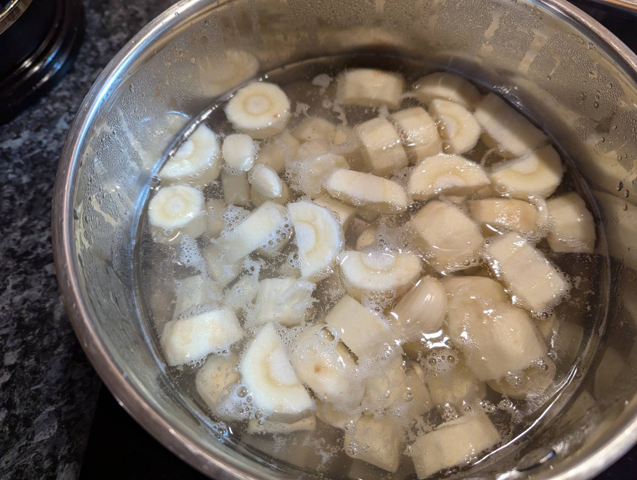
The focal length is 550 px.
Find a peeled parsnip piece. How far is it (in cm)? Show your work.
Position in the image: (490, 328)
Opposite edges: (450, 278), (522, 368)
Size in pixels = sqrt((522 - 450)^2 + (368 - 278)^2) = 115 px
Actual size: about 4.6 cm
Depth = focal length * actual size / size in pixels = 550 * 4.6 / 115 = 22.0 cm
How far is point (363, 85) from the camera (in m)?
0.281
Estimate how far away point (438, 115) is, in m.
0.269
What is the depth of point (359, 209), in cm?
24.8
